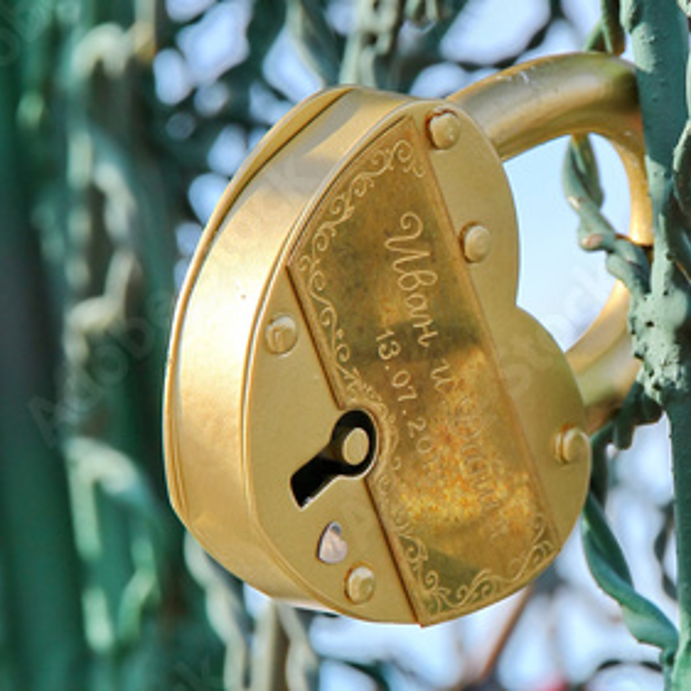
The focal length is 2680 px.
Q: How long is the curved metal loop near <576, 114> physically?
A) 4.6cm
B) 10.0cm
A: A
Q: how long is the padlock keyhole near <338, 456>
Answer in cm.
A: 1.4cm
